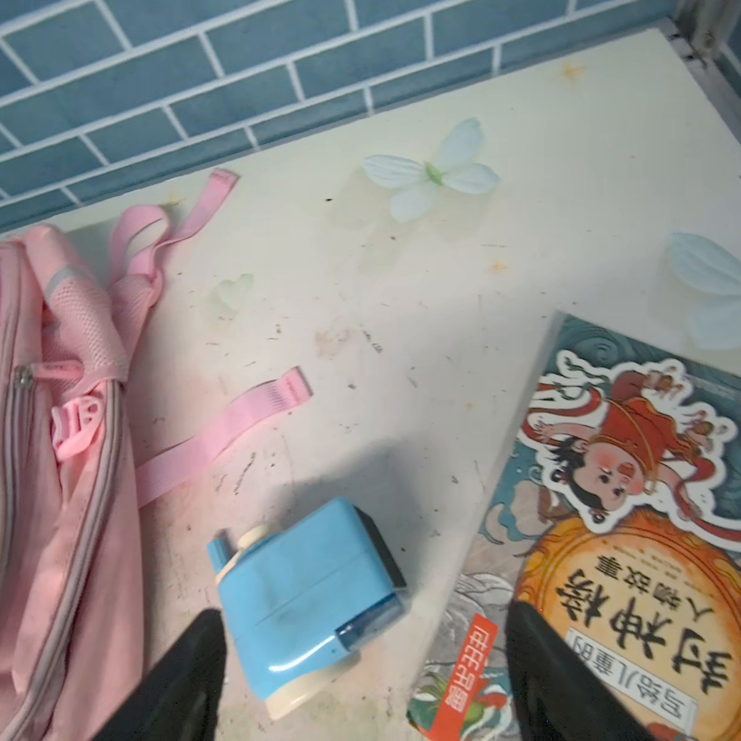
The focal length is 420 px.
(1) Tap the picture book @ column 686, row 545 on its side nearest the blue pencil sharpener @ column 308, row 590. Does it scoot right or left as the camera sees it?
Solution: Right
(2) For a person standing where the camera is and facing the same way, which hand, right or left, is nearer to the picture book @ column 686, row 545?
Solution: Right
